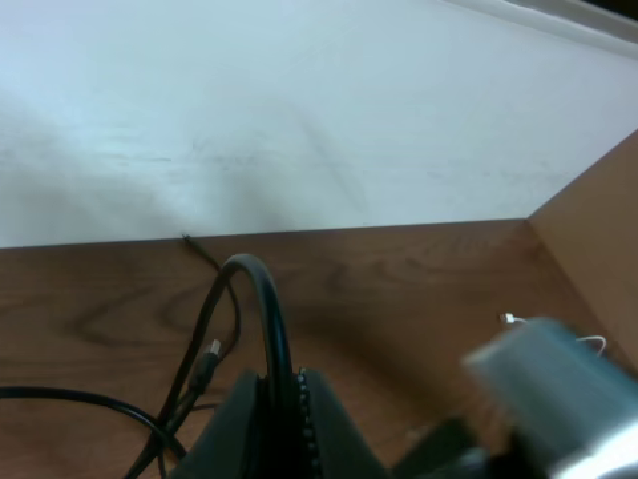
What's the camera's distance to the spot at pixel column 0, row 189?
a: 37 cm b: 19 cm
a
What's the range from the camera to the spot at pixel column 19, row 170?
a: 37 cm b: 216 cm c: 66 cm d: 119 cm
a
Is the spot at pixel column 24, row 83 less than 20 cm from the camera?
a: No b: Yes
a
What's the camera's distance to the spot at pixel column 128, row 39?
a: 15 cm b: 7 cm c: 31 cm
c
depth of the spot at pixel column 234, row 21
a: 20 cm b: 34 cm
b
